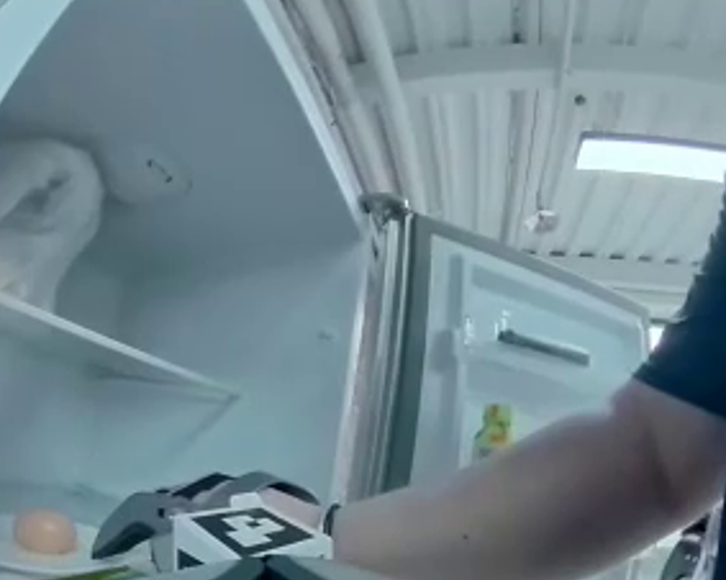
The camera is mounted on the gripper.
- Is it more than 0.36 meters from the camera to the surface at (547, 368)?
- Yep.
